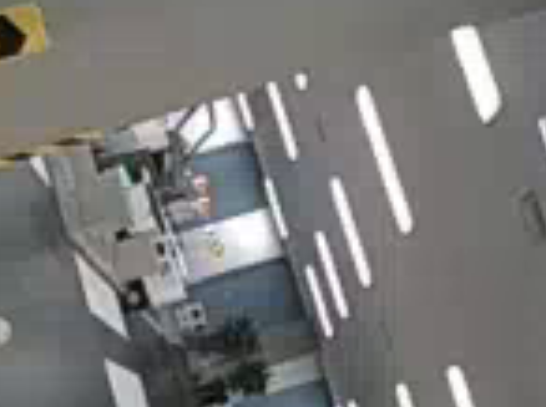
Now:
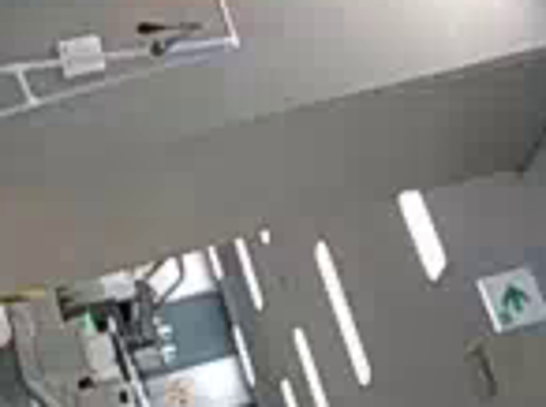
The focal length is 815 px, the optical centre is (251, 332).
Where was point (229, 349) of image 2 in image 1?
[261, 201]
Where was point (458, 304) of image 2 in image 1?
[515, 143]
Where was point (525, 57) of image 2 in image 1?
out of view
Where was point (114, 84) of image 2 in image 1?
out of view
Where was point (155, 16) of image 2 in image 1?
out of view
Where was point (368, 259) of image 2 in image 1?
[414, 103]
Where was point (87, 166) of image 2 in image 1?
out of view
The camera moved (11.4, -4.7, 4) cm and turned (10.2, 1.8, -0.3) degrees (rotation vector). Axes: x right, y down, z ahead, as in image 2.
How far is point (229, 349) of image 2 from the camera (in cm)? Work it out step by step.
Match in image 1: (261, 201)
Lens distortion: small
With the camera's turn undone = (261, 201) rotated by (-10.2, -1.8, 0.3) degrees = (236, 347)
Parallax in x = 236 - 229 = 7 px, too small to triangulate
Estimated depth ≈ 1300.4 cm
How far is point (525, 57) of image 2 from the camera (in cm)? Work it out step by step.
Match in image 1: out of view, so can't triangulate
Estimated depth ≈ 241.6 cm
